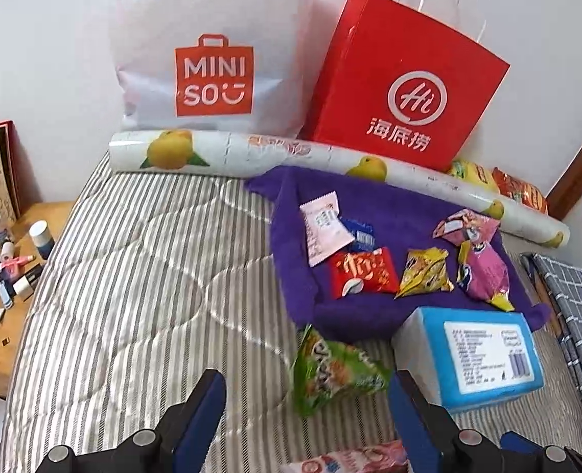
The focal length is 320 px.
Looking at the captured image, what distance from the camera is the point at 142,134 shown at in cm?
33.5

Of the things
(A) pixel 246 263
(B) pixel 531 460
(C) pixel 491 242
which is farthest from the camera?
(C) pixel 491 242

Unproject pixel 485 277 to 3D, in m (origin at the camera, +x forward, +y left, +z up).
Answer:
(0.309, -0.223, -0.039)

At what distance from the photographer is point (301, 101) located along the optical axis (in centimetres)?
39.7

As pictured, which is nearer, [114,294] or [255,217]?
[114,294]

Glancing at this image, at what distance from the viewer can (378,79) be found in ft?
1.166

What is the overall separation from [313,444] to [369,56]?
40.9 cm

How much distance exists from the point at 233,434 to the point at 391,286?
0.203 metres

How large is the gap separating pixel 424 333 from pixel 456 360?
0.035 m

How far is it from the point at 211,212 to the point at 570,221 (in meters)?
0.867

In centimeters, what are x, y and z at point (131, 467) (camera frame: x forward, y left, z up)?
(5.5, 4.1, -5.4)

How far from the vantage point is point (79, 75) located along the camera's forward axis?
1.270 feet

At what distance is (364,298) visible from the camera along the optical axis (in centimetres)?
29.9

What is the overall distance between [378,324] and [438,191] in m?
0.260

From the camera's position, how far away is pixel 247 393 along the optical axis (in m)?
0.217

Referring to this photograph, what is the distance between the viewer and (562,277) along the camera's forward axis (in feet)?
1.365

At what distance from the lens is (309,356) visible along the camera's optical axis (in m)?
0.215

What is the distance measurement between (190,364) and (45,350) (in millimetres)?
135

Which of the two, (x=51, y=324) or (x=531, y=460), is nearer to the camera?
(x=531, y=460)

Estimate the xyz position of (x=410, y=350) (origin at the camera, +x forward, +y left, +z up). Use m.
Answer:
(0.242, -0.102, -0.095)

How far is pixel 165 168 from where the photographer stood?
0.359 metres

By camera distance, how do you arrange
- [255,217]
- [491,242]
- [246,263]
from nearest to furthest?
[246,263] < [255,217] < [491,242]

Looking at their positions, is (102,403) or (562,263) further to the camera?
(562,263)
